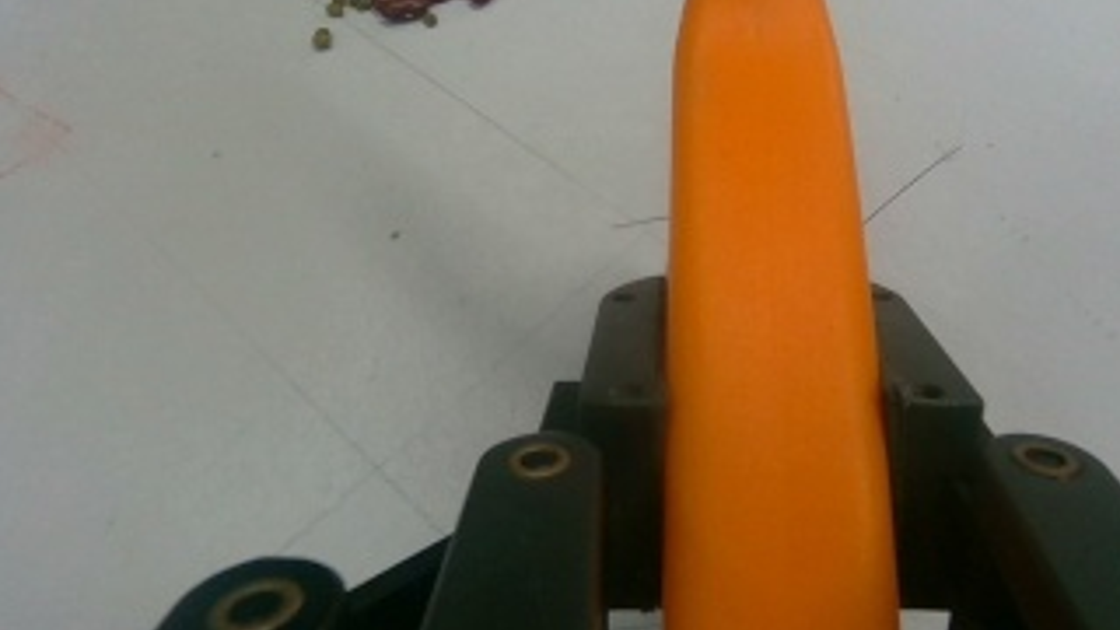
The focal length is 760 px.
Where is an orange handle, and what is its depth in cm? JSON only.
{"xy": [778, 547], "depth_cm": 7.2}
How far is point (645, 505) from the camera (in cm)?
7.8
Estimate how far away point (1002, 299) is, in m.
0.207
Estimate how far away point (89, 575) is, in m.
0.157
